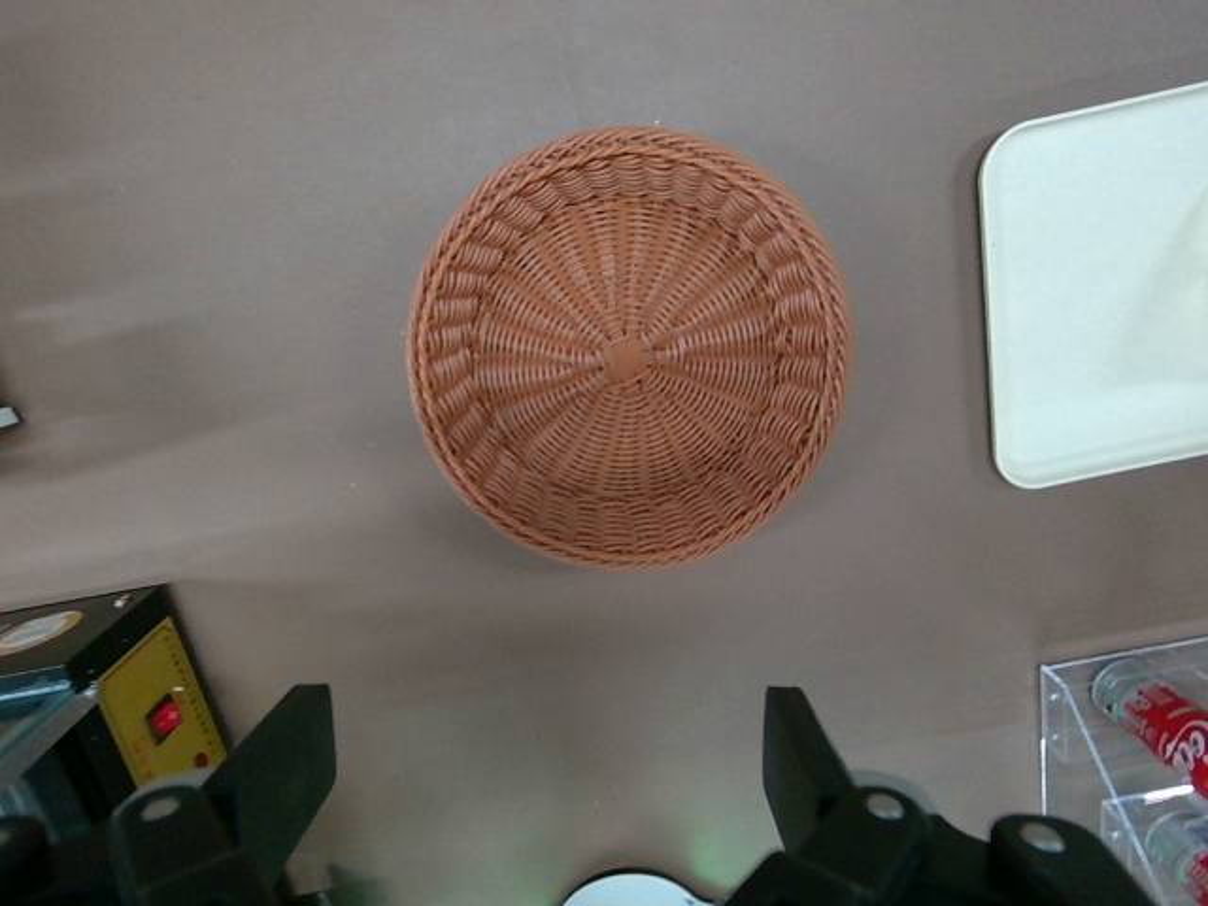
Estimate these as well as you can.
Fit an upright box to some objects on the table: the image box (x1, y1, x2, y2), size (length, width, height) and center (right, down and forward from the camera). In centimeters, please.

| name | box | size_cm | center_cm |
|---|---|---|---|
| brown wicker basket | [410, 126, 849, 568] | [28.2, 27.8, 6.0] | [1.8, -6.4, 50.8] |

